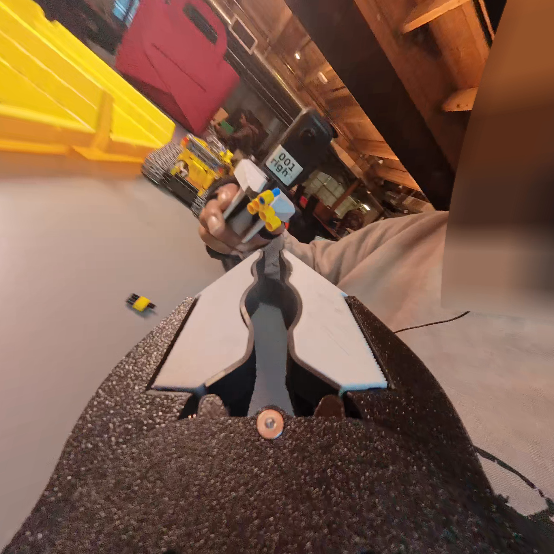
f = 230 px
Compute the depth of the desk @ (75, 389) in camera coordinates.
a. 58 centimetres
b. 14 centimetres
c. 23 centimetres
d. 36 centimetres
b
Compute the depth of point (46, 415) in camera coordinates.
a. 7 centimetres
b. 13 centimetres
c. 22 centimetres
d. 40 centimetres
b
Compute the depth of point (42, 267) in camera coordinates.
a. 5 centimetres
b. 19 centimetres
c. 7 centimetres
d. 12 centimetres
b
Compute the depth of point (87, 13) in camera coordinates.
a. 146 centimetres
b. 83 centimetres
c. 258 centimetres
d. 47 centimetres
c
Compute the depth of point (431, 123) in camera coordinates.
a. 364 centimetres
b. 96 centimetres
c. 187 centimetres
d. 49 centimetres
a
